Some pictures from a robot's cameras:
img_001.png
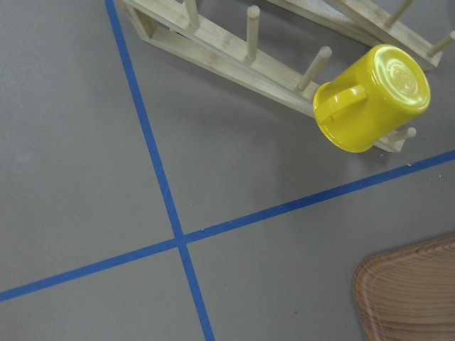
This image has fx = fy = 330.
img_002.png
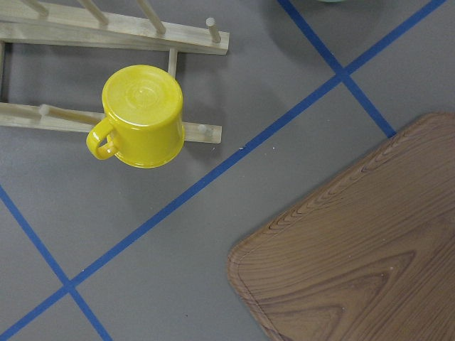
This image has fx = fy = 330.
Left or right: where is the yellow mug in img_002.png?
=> left
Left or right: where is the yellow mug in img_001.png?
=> right
